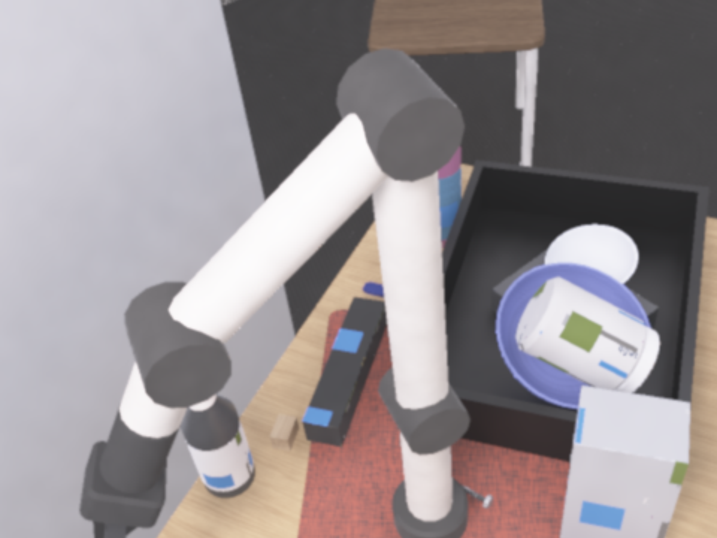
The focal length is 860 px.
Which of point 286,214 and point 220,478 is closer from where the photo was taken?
point 286,214

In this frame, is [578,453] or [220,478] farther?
[220,478]

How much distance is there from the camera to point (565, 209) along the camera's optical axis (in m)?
1.192

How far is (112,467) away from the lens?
0.625 meters

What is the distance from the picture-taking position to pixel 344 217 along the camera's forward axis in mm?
550

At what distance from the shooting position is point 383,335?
1082 millimetres

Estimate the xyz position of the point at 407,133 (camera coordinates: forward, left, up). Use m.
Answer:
(0.515, -0.029, 0.080)

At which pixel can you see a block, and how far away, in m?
(284,432), 0.966 m

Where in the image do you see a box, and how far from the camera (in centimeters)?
[345,372], 99.7 centimeters

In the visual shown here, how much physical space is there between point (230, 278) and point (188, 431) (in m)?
0.364

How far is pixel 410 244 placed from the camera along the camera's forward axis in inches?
23.32

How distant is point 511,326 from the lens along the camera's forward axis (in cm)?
96.9

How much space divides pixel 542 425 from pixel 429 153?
1.508 feet

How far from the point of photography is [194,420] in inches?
33.75

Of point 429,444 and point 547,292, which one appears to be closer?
point 429,444

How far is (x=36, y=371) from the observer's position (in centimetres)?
116.0

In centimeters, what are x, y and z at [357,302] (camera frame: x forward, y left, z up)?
(107.5, 0.1, -4.2)

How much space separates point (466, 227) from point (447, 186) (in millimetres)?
67

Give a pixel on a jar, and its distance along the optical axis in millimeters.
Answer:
(587, 338), 867 millimeters

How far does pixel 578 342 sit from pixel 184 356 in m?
0.461
